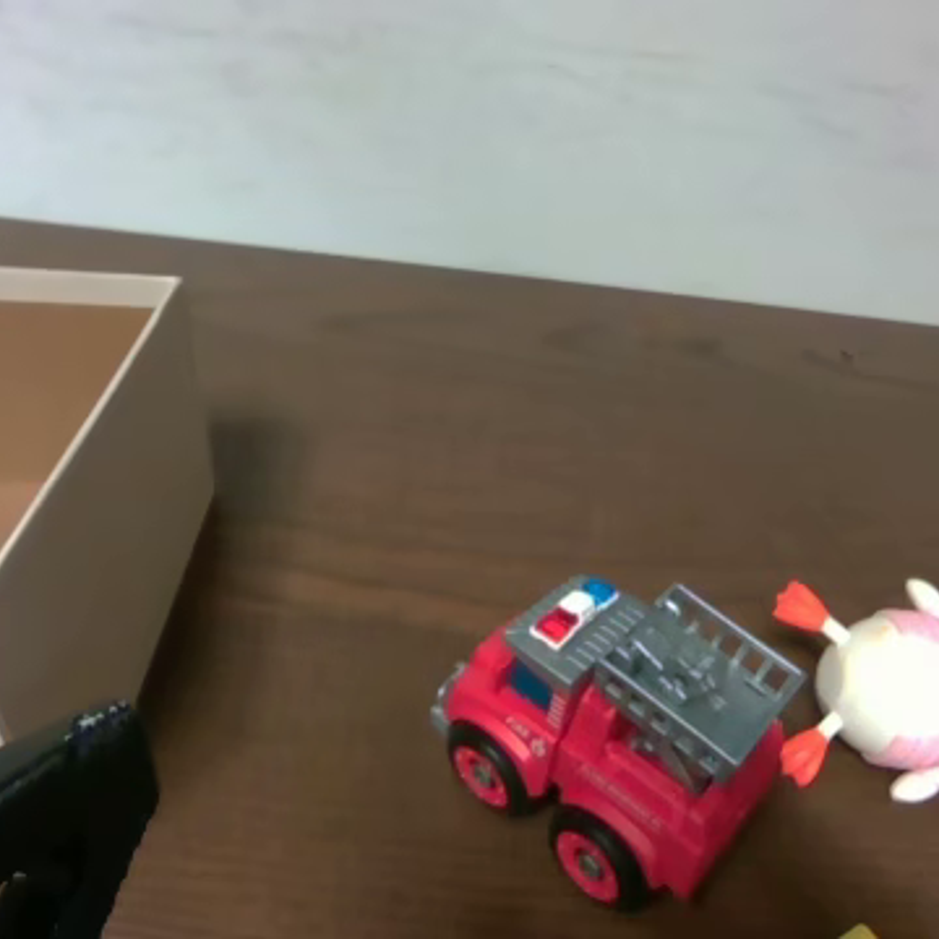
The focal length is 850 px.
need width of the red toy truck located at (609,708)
8.3cm

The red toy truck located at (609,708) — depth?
22.4cm

